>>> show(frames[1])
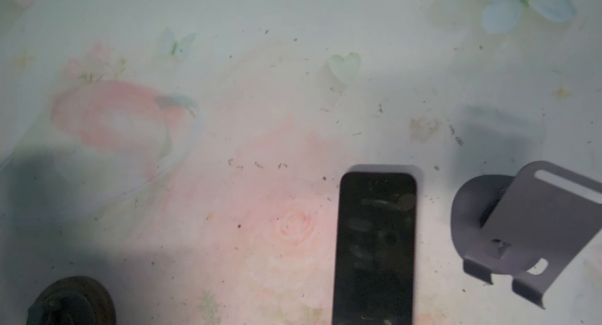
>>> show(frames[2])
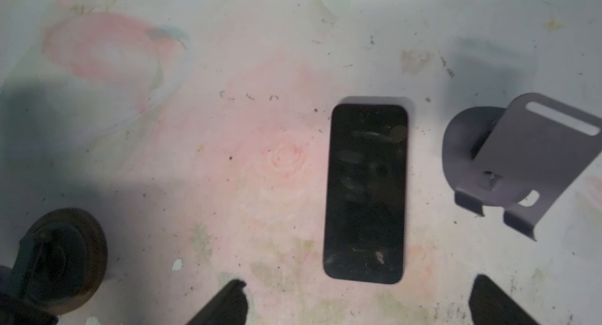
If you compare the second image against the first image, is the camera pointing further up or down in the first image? up
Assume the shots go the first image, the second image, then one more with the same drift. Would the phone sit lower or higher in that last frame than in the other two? higher
